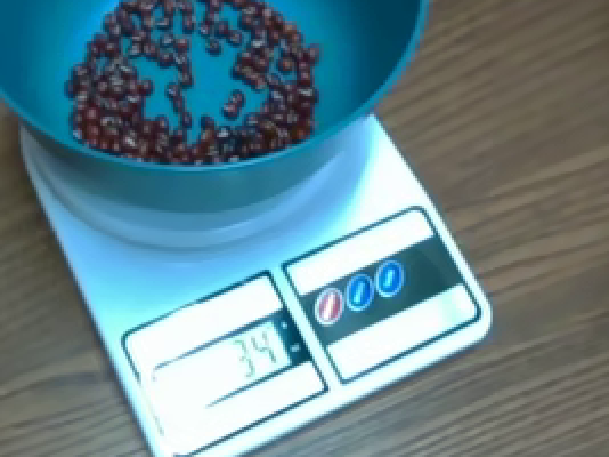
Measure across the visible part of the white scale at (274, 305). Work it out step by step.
Actual size ≈ 15.0 cm
Opposite edges: (92, 313), (411, 171)
Size in pixels = √((411 − 92)² + (313 − 171)²) = 349 px
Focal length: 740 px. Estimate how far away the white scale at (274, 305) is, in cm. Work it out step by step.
Depth = focal length × actual size ÷ size in pixels = 740 × 15.0 ÷ 349 = 31.8 cm
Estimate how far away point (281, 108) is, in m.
0.312
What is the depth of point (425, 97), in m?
0.365
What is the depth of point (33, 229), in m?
0.340
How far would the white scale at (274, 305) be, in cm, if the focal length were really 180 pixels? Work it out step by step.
Depth = focal length × actual size ÷ size in pixels = 180 × 15.0 ÷ 349 = 7.7 cm
